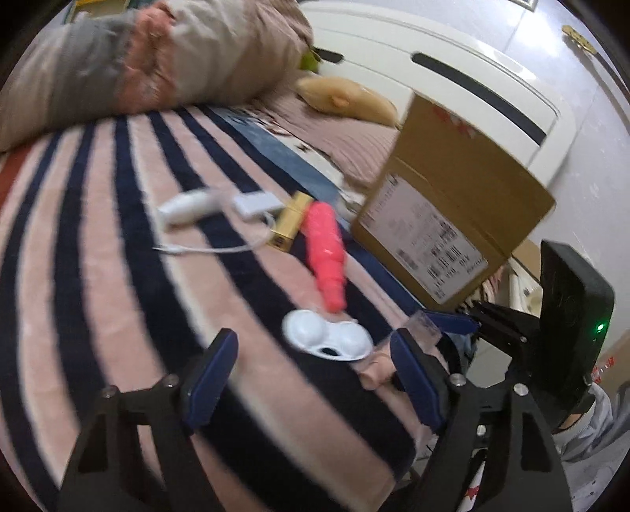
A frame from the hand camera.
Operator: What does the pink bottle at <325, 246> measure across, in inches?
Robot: ~1.3 inches
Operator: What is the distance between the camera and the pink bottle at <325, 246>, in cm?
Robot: ~20.6 centimetres
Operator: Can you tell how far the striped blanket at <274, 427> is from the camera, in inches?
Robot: ~4.4 inches
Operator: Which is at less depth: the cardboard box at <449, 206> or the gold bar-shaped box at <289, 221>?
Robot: the cardboard box
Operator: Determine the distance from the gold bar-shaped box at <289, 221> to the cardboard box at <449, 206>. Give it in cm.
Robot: ~15.0 centimetres
